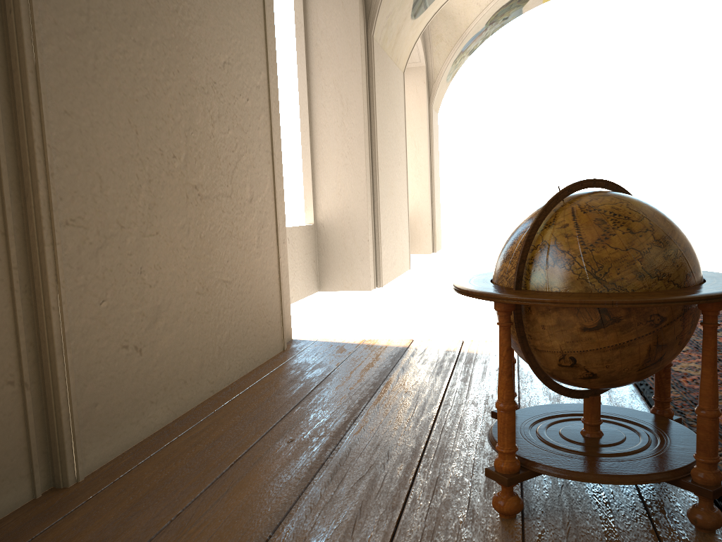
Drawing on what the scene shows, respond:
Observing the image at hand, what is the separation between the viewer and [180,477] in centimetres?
326

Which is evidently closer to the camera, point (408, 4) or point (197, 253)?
point (197, 253)

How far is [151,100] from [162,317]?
54.7 inches

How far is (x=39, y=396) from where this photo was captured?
313cm

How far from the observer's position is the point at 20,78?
9.71ft

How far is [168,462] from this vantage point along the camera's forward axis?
11.4 feet

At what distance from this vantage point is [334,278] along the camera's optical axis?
10.5 meters

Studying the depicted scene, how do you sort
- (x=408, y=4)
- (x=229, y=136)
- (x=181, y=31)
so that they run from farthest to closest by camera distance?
(x=408, y=4) > (x=229, y=136) > (x=181, y=31)

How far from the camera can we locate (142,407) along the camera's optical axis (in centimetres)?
383

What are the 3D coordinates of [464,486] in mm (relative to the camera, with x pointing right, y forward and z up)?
(501, 3030, -984)

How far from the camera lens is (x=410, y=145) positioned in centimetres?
1775

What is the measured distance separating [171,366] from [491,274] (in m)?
2.24

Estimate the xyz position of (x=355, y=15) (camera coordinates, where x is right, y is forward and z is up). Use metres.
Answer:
(-0.08, 9.90, 4.25)

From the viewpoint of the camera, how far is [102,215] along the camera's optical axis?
3.49 m

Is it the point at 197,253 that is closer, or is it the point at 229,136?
the point at 197,253

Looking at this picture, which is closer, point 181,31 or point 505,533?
point 505,533

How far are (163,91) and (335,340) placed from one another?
322 centimetres

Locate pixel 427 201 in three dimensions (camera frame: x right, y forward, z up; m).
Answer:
(1.90, 17.83, 2.34)

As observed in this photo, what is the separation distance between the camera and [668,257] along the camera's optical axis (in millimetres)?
2499

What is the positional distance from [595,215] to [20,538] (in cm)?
281

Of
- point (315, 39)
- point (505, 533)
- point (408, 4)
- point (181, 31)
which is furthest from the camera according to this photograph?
point (408, 4)

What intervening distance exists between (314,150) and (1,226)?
7.72 m

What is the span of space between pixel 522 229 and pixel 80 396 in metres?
2.41
